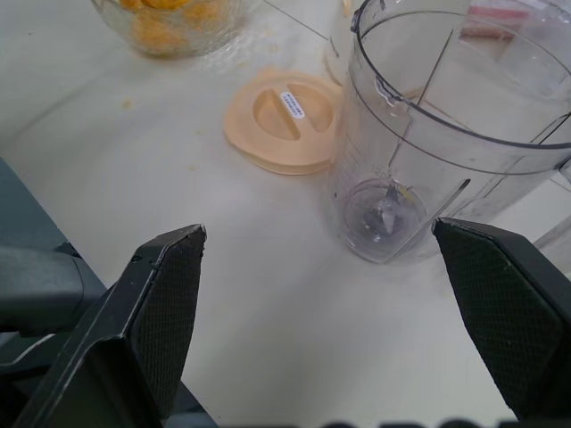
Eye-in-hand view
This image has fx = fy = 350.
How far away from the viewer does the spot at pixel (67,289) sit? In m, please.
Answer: About 0.429 m.
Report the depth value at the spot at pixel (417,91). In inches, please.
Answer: Estimated at 10.1 in.
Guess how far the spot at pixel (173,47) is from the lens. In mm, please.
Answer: Depth: 404 mm.
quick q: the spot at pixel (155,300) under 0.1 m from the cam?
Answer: Yes.
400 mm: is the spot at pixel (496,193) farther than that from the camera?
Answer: No.
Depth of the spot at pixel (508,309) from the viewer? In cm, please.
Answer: Looks like 6.8 cm.
